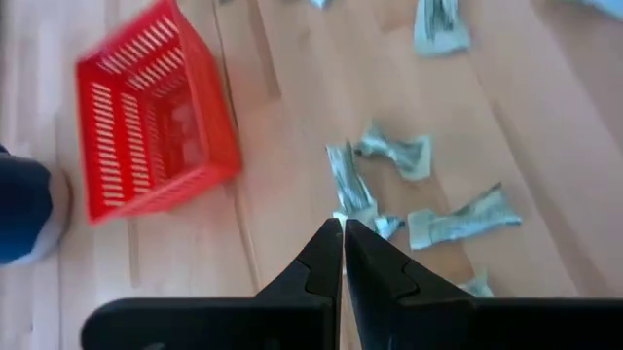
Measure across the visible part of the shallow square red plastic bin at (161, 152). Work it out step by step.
Real size: about 11.4 cm
Opposite edges: (80, 121), (221, 93)
Size in the image = sqrt((221 - 80)^2 + (121 - 93)^2) = 144 px
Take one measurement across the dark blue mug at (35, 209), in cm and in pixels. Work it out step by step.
Real size: about 9.6 cm
Opposite edges: (35, 160), (35, 260)
Size in the image = 260 - 160 = 100 px
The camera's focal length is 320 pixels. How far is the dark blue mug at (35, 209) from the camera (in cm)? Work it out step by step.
Distance = focal length * real size / size in the image = 320 * 9.6 / 100 = 30.7 cm
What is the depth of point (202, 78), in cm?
23.3
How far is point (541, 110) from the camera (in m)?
0.18
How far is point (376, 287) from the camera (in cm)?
6.8
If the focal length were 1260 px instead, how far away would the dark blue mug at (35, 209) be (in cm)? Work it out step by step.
Distance = focal length * real size / size in the image = 1260 * 9.6 / 100 = 121.0 cm
